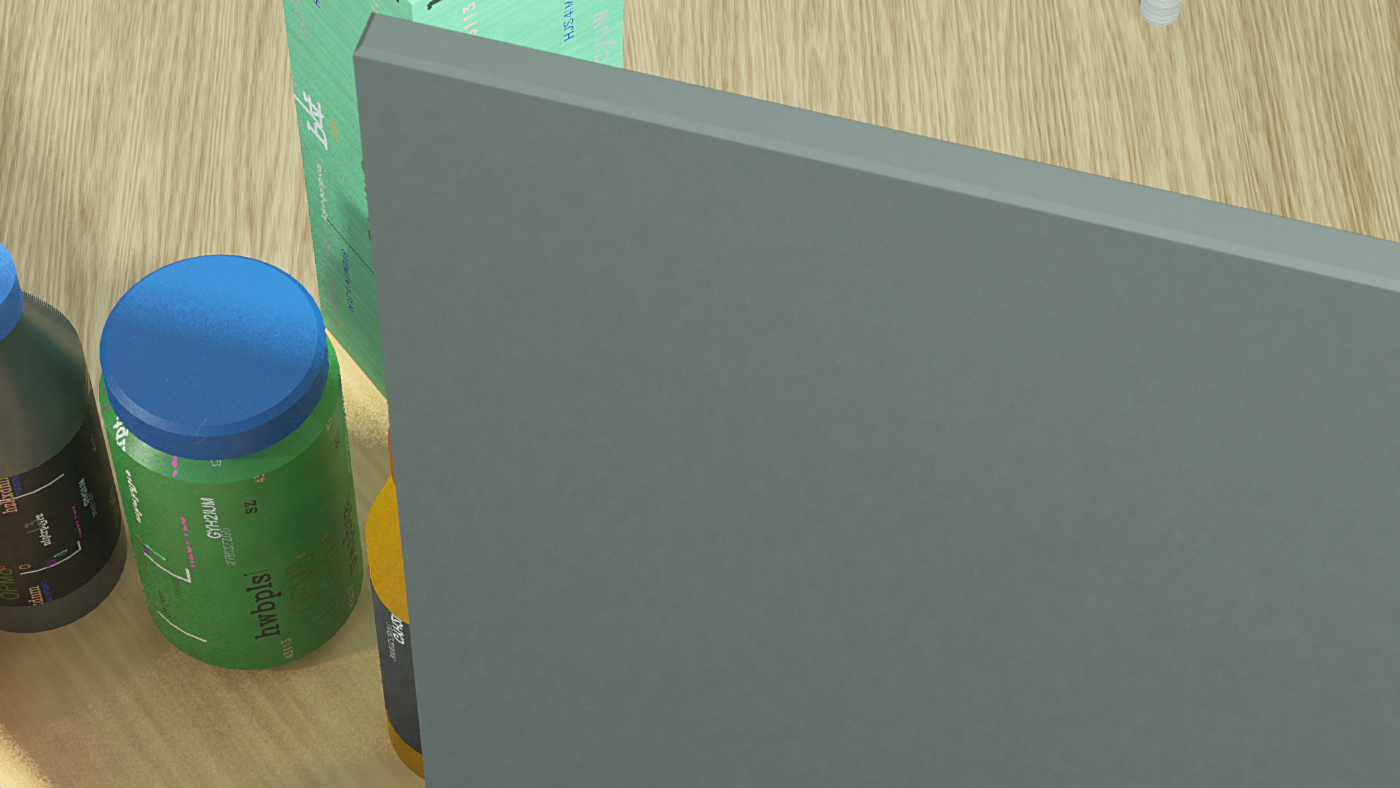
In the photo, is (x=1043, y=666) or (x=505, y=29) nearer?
(x=1043, y=666)

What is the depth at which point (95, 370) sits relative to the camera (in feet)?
6.573

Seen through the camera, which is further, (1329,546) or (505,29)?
(505,29)

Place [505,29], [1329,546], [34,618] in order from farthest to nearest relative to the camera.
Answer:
[34,618] → [505,29] → [1329,546]

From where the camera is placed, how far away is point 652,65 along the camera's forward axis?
2163 mm

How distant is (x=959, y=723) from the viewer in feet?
1.693

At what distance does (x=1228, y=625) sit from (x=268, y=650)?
1.506 ft

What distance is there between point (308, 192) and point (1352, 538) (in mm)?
517

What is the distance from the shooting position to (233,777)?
87.5cm

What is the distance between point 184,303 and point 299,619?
10.7 centimetres

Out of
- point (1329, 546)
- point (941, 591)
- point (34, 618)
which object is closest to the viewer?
point (1329, 546)

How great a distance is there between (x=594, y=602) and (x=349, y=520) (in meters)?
0.363

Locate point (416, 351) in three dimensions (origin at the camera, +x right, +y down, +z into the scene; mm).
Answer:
(-43, -6, 470)

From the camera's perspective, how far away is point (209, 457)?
2.636 ft

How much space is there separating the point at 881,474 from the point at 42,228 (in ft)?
5.496

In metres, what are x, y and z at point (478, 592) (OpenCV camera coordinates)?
(-0.037, 0.033, 0.524)

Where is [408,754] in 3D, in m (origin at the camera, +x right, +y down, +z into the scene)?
(-0.082, 0.101, 0.871)

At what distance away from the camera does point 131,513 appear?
84.6cm

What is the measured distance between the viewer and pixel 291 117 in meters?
2.128

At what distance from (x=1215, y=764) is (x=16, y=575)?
0.461 metres

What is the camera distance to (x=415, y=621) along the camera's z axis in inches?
21.17

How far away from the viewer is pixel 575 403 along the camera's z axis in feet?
1.542

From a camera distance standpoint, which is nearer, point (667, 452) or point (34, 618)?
point (667, 452)
